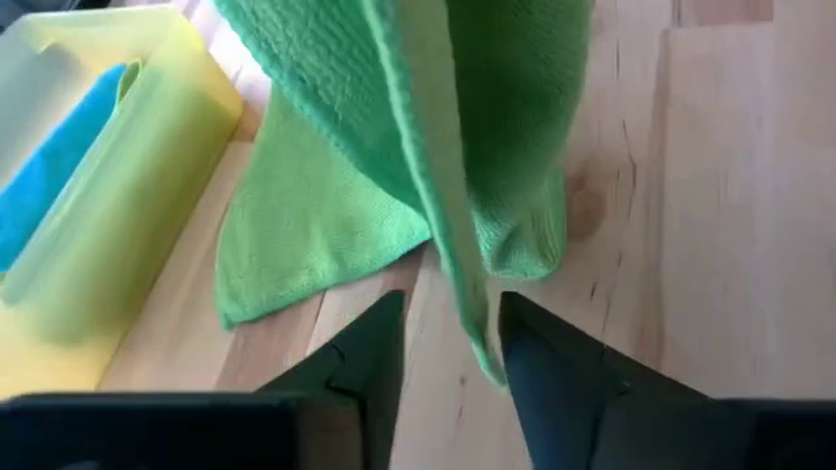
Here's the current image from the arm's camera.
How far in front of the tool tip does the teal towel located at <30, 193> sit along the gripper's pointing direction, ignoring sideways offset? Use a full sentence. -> To be level with the teal towel located at <30, 193>, the gripper must still advance 5.2 in.
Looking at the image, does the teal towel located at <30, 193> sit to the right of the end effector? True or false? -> False.
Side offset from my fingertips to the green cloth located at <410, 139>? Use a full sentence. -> The arm's lateral step to align the jaws with the green cloth located at <410, 139> is 0.5 in to the left.
